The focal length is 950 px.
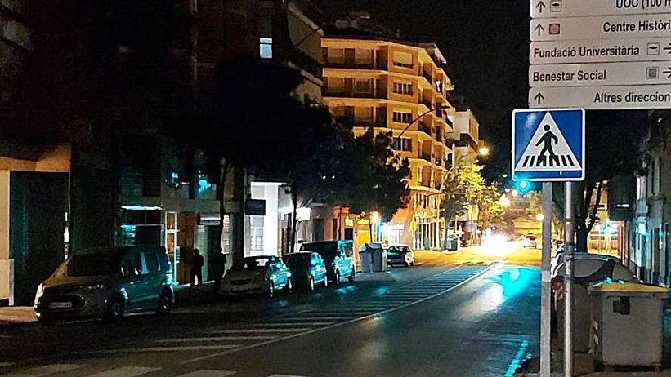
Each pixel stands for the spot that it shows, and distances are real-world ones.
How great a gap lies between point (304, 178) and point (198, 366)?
31347 mm

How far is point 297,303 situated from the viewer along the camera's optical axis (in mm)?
30830

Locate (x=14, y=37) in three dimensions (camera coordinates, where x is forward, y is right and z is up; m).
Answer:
(27.61, -9.30, 4.39)

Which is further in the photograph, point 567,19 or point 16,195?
point 16,195

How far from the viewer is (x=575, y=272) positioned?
17720mm

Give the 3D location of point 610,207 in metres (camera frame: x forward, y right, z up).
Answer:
(51.92, 15.03, -1.05)

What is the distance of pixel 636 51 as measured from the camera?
10428mm

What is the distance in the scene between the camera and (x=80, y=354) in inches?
641

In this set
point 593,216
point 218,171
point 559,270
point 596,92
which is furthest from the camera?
point 593,216

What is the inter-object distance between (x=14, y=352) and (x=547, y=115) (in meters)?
11.2

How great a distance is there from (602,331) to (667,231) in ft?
73.0

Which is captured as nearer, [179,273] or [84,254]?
[84,254]

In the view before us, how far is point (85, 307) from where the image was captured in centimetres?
2286

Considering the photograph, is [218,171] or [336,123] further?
[336,123]

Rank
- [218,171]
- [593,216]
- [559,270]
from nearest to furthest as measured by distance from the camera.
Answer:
[559,270] → [218,171] → [593,216]

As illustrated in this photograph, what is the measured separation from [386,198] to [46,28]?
36.0 meters

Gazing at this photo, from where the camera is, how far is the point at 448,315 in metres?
25.5

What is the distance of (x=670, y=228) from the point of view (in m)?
33.4

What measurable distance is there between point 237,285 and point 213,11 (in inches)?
654

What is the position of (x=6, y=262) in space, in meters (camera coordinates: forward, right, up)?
(27.51, -9.48, -2.13)

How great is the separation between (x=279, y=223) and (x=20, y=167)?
24088 mm

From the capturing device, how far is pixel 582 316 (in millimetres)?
15604

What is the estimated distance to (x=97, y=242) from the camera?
3191 cm
